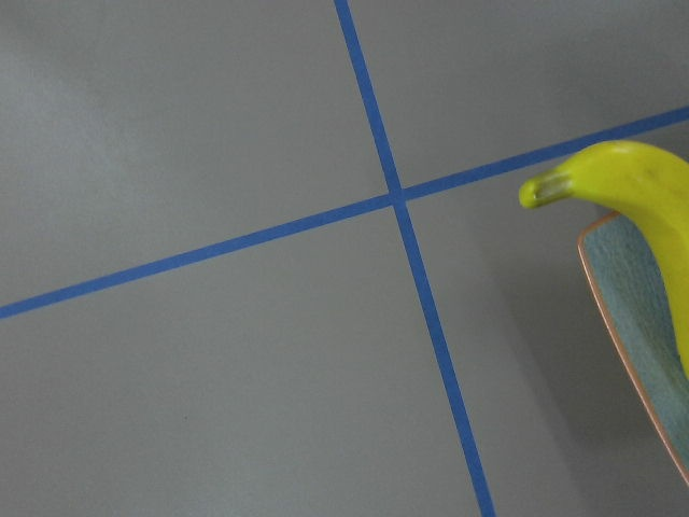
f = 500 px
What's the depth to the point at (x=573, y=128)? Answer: 37.4 centimeters, roughly.
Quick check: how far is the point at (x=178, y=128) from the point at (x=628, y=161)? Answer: Best guess: 32.6 centimeters.
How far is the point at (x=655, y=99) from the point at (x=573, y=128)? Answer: Best guess: 6.2 centimeters.
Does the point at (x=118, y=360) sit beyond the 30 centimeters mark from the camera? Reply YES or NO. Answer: YES.
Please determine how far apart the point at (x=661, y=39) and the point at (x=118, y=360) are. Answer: I'd say 48.7 centimeters.
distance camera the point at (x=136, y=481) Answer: I'd say 39.8 centimeters.
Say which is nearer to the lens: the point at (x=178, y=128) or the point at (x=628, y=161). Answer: The point at (x=628, y=161) is closer.
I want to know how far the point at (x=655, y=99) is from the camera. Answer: 36.8 centimeters from the camera.
